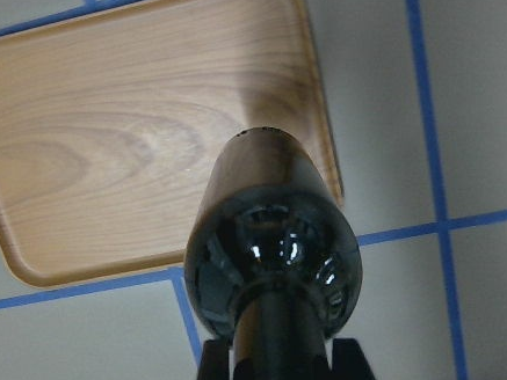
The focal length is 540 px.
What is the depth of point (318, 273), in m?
0.195
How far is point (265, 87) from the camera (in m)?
0.431
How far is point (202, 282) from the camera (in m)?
0.206
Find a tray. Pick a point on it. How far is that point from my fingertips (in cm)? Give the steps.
Where the fingertips would meet: at (279, 372), depth ≈ 16.0 cm
Tray: at (93, 121), depth ≈ 44.9 cm
Ahead = object depth - fingertip depth = 44.9 - 16.0 = 28.9 cm
Right of the fingertips ≈ -13.4 cm
Down from the fingertips ≈ -10.6 cm
Total distance = √(ahead² + right² + down²) = √(28.9² + (-13.4)² + (-10.6)²) = 33.6 cm
